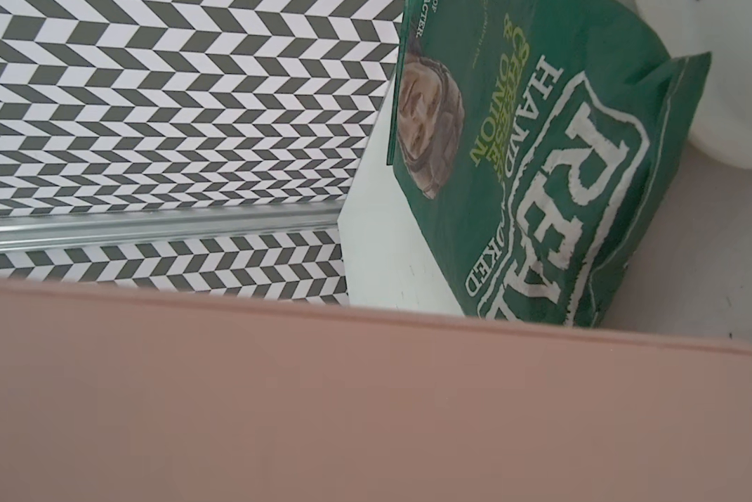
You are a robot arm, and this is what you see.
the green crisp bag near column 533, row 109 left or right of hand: right
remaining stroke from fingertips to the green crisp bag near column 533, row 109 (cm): 13.8
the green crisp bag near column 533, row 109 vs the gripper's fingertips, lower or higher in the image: higher
